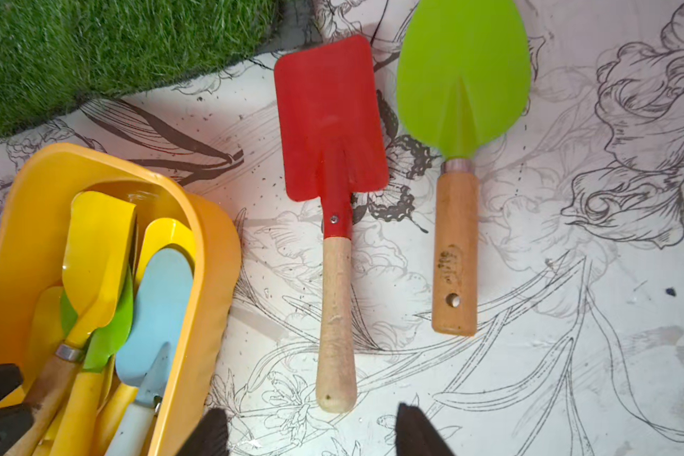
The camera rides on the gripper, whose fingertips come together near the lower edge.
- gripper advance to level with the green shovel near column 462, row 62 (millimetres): 160
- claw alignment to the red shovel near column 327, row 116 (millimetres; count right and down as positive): 8, -44
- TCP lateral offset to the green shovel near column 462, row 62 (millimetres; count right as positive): 84
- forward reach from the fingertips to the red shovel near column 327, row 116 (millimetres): 169
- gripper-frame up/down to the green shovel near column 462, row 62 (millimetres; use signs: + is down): -74
